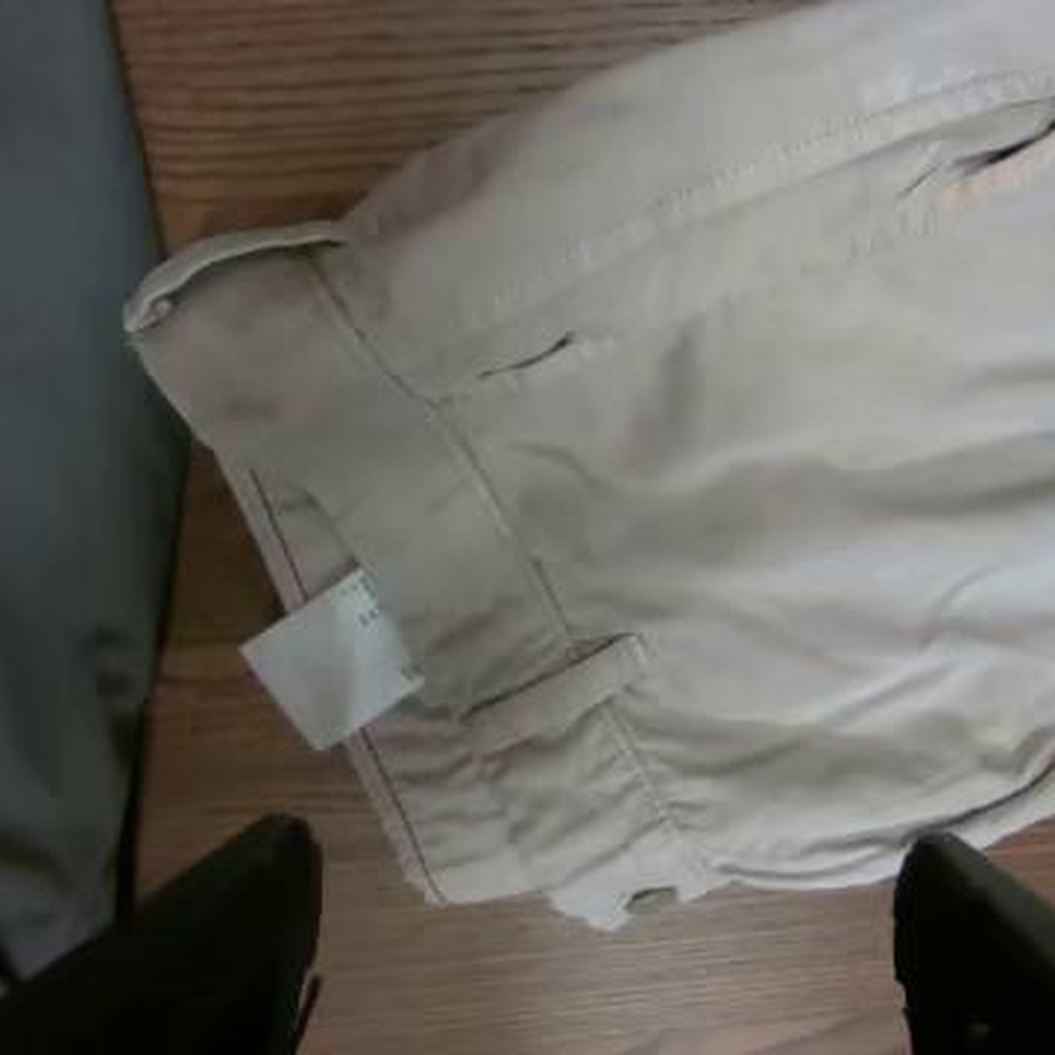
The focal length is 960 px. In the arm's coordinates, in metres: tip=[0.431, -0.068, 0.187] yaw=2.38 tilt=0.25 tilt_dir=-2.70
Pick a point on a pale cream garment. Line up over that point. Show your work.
Pale cream garment: pixel (895, 400)
Going straight down, the gripper lands at: (553, 508)
Offset right in the picture ≈ 0.096 m
Offset up in the picture ≈ 0.032 m
Picture right, in the arm's axes = (cos(yaw), sin(yaw)) = (cos(2.38), sin(2.38)) = (-0.724, 0.690)
Picture up, in the arm's axes = (-sin(yaw), cos(yaw)) = (-0.690, -0.724)
Move = offset right × picture right + offset up × picture up = 0.096 × (-0.724, 0.690) + 0.032 × (-0.690, -0.724) = (-0.092, 0.043) m
New position = tip + move = (0.431, -0.068) + (-0.092, 0.043) = (0.339, -0.025) m
Length of the move = √((-0.092)² + 0.043²) = 0.102 m
Lined up before the move (within 0.02 m)? 0.102 ≥ 0.02, so no
